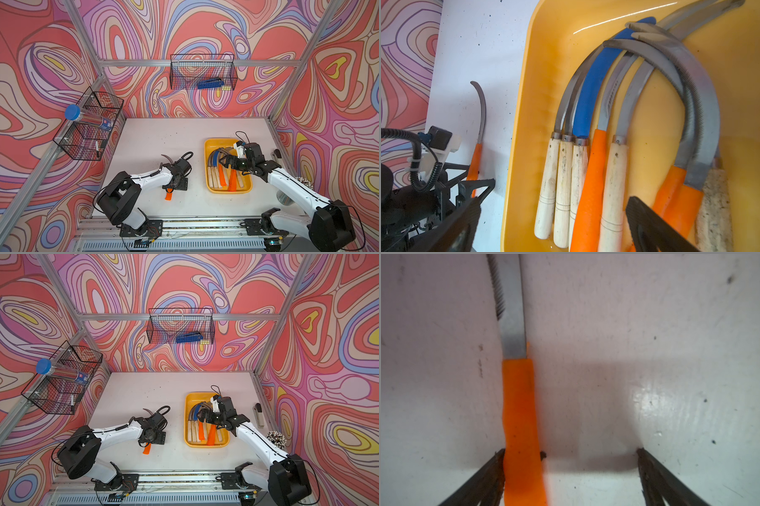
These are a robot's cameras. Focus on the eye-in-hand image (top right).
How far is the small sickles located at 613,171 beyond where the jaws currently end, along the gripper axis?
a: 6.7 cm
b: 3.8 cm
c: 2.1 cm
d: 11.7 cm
a: 6.7 cm
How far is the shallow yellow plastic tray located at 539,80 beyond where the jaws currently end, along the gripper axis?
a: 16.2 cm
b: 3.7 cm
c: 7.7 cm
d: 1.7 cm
a: 16.2 cm
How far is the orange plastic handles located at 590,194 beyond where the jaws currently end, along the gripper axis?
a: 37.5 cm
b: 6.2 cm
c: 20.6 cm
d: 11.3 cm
b: 6.2 cm
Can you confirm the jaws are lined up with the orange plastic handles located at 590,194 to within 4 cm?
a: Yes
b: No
b: No
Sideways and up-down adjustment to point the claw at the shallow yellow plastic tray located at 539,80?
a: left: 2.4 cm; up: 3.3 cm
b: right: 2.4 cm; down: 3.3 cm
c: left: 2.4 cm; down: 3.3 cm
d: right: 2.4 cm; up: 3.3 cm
a: left: 2.4 cm; up: 3.3 cm
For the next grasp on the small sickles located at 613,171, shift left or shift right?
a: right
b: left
a: right
